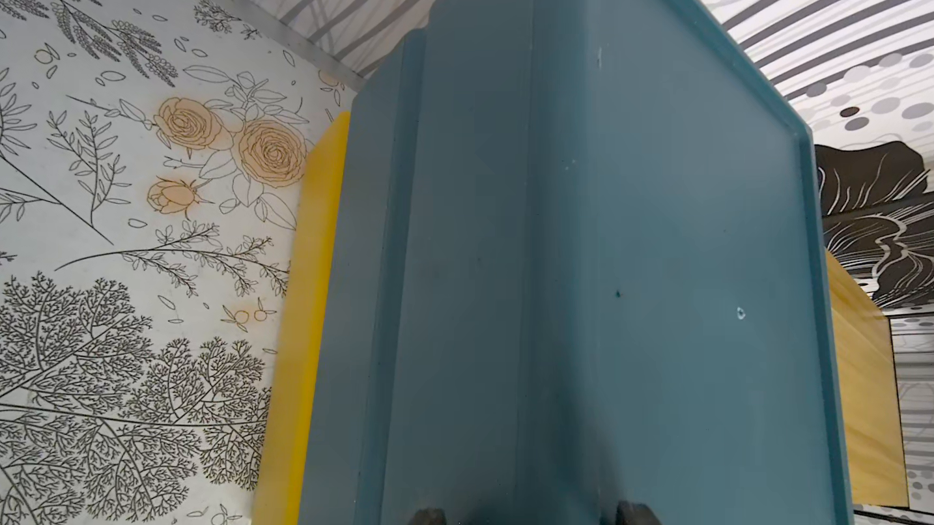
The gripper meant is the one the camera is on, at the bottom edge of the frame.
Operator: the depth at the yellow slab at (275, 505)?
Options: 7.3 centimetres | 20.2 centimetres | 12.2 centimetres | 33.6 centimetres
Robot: 20.2 centimetres
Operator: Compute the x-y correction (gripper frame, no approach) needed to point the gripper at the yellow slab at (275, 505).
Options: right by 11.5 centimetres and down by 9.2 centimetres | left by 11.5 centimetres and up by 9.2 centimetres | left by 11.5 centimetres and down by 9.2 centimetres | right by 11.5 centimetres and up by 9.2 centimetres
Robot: left by 11.5 centimetres and down by 9.2 centimetres
